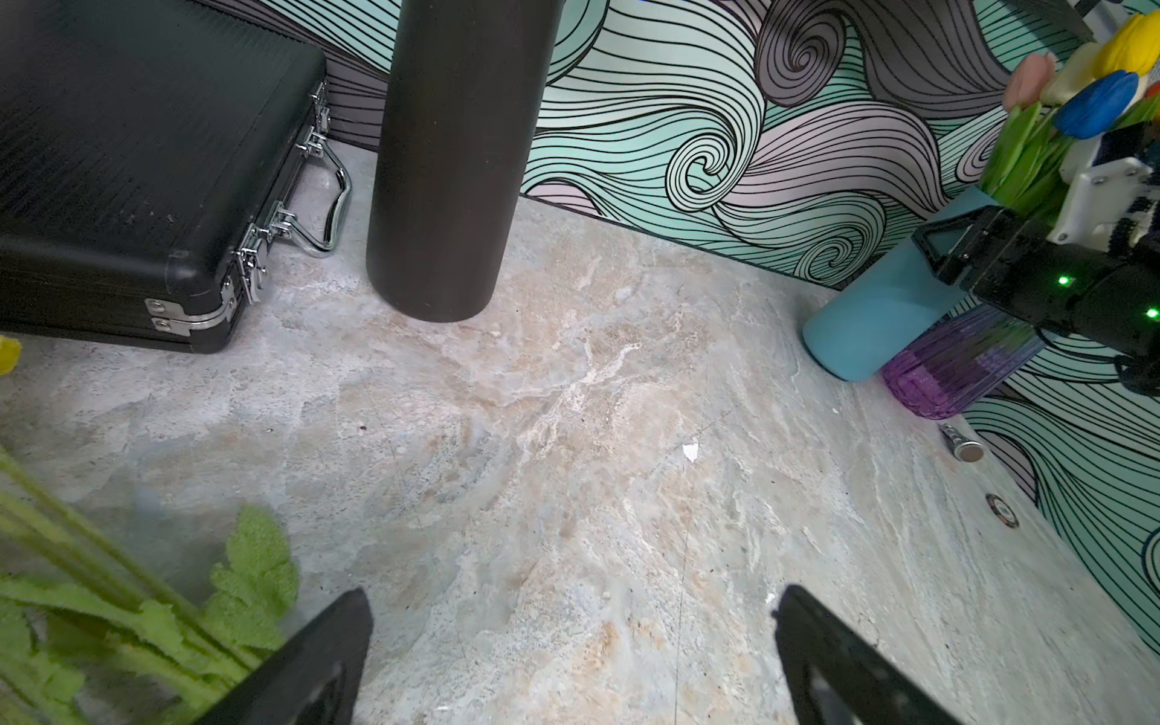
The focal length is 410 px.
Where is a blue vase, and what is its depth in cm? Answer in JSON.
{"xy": [896, 300], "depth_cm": 46.1}
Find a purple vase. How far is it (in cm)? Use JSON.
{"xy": [964, 356], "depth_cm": 51.8}
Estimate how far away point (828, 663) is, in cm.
7.4
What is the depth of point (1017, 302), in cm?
35.7
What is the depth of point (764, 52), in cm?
46.6
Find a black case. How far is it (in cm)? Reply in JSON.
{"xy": [163, 107], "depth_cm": 25.8}
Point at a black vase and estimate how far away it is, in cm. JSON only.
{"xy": [473, 49], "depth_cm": 20.3}
